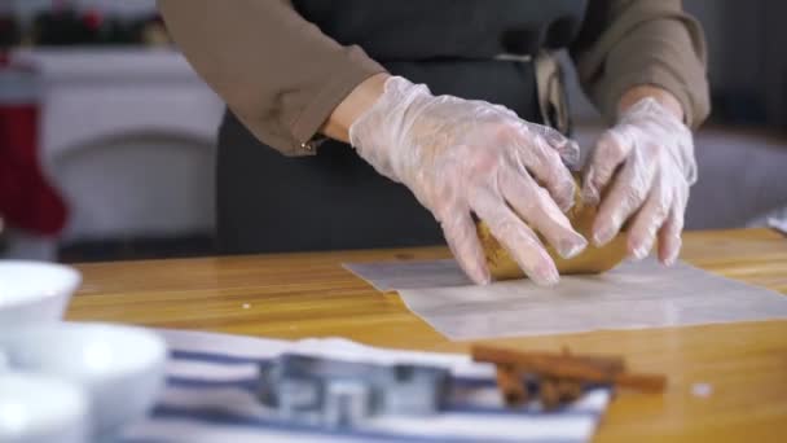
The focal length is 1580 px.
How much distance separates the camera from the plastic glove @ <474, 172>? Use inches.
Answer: The depth is 39.8 in.
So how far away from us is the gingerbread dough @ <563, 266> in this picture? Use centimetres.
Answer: Around 109.1 cm.
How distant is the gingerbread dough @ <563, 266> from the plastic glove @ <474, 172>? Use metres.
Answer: That's roughly 0.120 m.
